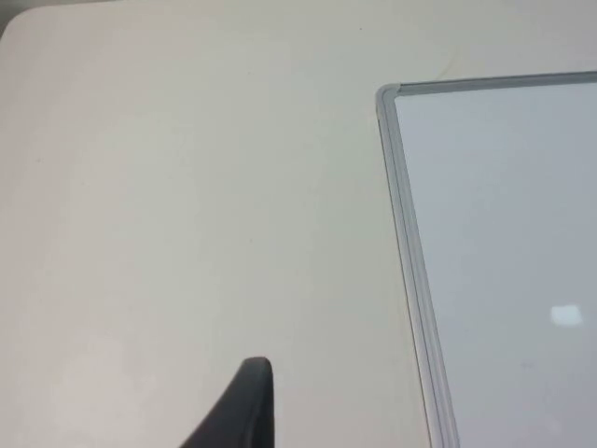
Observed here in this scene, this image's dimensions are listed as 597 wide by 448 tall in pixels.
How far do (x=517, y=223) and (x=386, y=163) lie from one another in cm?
12.5

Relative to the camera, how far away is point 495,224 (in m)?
0.476

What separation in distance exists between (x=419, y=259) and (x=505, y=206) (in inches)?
3.61

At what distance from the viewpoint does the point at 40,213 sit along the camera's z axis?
508 millimetres

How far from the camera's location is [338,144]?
54.6 cm

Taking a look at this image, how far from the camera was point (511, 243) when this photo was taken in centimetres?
46.3

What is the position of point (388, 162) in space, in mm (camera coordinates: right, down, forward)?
(80, -66, 527)

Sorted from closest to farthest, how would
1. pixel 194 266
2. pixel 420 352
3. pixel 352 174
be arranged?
1. pixel 420 352
2. pixel 194 266
3. pixel 352 174

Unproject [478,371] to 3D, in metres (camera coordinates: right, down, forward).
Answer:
(0.124, 0.096, 0.402)

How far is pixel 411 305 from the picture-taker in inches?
17.20

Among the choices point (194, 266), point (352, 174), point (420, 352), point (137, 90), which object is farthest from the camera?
point (137, 90)

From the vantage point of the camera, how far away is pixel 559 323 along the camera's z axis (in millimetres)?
419

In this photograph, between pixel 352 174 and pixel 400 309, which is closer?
pixel 400 309

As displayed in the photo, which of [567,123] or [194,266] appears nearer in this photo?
[194,266]

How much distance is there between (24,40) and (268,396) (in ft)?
2.309

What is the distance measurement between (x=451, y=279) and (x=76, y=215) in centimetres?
32.5

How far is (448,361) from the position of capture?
40.8 cm

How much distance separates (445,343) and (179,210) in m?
0.250

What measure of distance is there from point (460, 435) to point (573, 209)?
220mm

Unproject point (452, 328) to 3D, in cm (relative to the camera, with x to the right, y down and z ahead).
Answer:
(11.1, 6.9, 42.3)

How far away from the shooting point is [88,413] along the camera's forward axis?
39.9 centimetres

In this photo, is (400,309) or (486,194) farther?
(486,194)

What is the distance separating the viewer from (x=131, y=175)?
0.532 meters
